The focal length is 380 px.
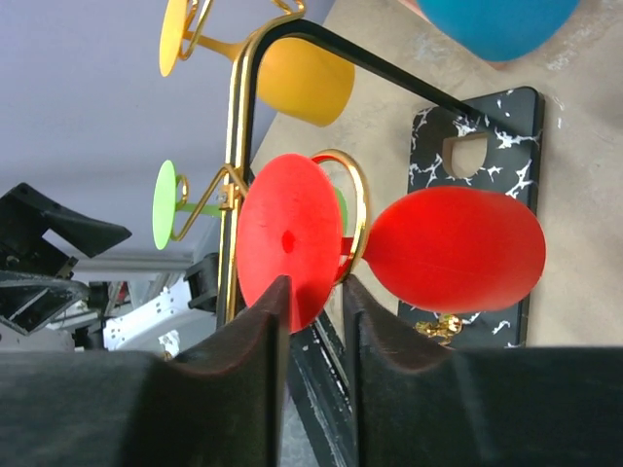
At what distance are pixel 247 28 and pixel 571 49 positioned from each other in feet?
1.562

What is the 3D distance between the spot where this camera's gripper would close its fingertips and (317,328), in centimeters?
46.7

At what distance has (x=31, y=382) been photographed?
3.3cm

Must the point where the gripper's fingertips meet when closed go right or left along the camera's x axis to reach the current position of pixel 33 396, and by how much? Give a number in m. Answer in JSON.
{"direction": "left", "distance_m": 0.023}

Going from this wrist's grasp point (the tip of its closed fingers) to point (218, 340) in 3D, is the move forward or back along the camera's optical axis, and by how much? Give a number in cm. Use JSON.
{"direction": "back", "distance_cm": 6.6}

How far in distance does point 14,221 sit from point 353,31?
0.501 metres

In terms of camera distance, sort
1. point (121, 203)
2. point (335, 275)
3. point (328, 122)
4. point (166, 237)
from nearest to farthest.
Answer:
point (335, 275) → point (166, 237) → point (328, 122) → point (121, 203)

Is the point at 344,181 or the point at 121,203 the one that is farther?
the point at 121,203

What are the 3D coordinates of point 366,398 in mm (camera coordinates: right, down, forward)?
(10, 34, 81)

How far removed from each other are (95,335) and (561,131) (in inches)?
27.39

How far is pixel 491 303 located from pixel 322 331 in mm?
392

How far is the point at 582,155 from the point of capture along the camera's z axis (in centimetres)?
33.4

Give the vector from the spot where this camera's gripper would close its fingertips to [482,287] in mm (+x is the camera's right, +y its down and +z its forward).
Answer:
(90, 11, 56)

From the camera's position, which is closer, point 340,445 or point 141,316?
point 340,445

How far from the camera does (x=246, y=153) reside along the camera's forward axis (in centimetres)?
22.6

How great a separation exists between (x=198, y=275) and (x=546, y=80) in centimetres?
50.6

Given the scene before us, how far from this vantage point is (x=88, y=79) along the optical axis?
0.579m

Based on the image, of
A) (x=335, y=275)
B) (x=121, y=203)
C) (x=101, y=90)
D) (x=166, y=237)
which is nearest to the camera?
(x=335, y=275)

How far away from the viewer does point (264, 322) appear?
0.095m

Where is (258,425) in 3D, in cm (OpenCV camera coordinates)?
(-1.2, 3.8, 7.7)

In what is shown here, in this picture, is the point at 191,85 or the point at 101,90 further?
the point at 191,85

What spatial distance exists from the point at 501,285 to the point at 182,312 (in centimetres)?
49.6

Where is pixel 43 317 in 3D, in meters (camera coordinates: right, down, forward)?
(-0.252, 0.072, 0.346)

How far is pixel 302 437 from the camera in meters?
0.596

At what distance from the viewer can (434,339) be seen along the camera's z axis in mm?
406

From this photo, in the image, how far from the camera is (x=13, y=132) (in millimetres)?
589

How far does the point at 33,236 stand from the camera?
15.11 inches
